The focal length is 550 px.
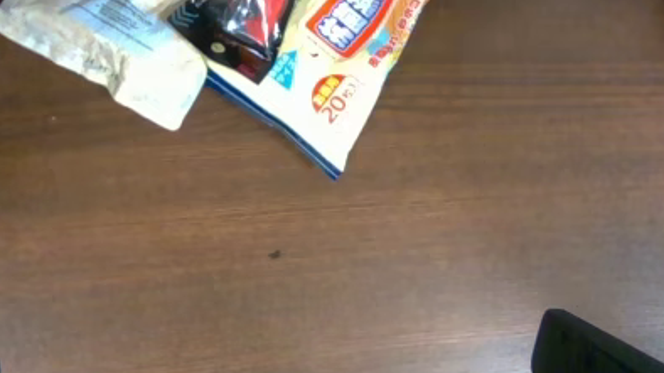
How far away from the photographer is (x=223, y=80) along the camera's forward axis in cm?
38.5

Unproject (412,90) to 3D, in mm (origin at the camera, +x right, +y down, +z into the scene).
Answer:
(61, -75, 433)

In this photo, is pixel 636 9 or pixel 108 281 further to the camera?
pixel 636 9

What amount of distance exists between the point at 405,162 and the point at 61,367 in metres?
0.287

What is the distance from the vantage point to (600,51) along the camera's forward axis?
18.37 inches

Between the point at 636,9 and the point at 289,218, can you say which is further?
the point at 636,9

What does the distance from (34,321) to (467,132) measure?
1.140ft

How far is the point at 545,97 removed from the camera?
453 millimetres

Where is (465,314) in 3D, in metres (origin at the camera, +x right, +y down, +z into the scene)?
(0.097, 0.094, 0.426)

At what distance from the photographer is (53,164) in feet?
1.232

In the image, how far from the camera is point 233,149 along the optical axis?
402 mm

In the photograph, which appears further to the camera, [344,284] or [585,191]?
[585,191]

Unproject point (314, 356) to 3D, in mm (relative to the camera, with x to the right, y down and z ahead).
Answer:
(-14, 121, 401)

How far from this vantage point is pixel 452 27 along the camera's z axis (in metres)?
0.444

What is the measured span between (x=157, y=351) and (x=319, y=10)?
26.6 cm

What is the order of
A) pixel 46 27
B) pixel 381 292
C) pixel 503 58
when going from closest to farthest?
pixel 46 27 → pixel 381 292 → pixel 503 58

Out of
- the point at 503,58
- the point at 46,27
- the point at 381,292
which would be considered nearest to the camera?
the point at 46,27

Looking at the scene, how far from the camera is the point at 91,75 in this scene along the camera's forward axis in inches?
14.85

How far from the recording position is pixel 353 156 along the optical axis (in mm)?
419

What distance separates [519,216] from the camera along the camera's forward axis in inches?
17.34

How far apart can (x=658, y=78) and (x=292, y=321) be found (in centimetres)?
35.7

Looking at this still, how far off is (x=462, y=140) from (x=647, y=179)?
6.10 inches

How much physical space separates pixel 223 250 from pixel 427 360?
0.169 m
